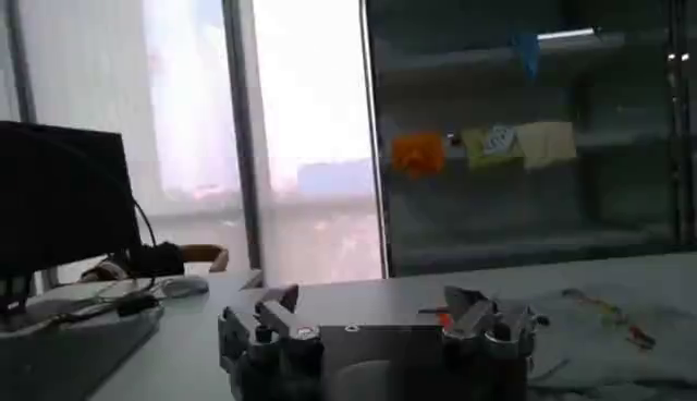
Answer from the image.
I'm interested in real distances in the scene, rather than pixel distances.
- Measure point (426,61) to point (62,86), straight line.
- 2.00 metres
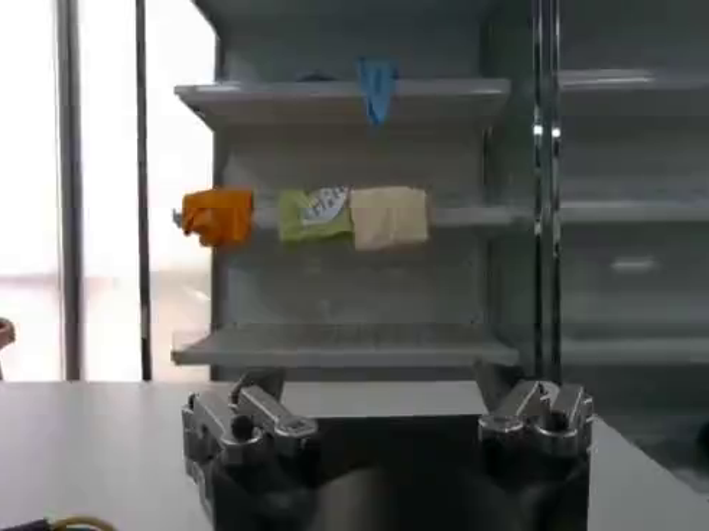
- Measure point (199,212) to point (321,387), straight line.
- 0.73 metres
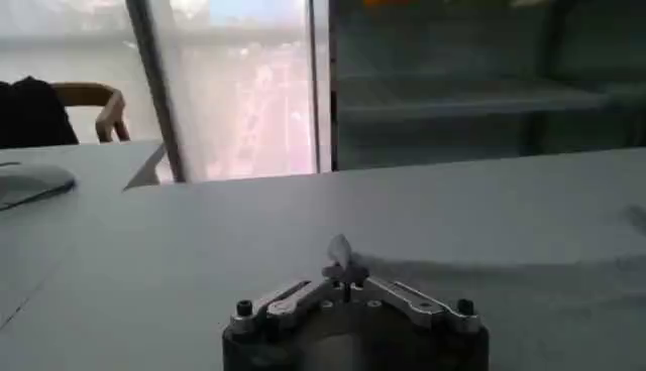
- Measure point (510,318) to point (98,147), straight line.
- 0.69 metres
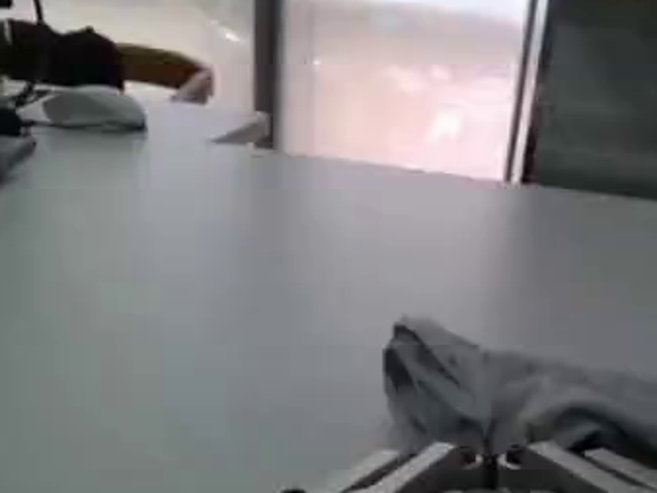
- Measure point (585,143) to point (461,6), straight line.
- 0.64 metres
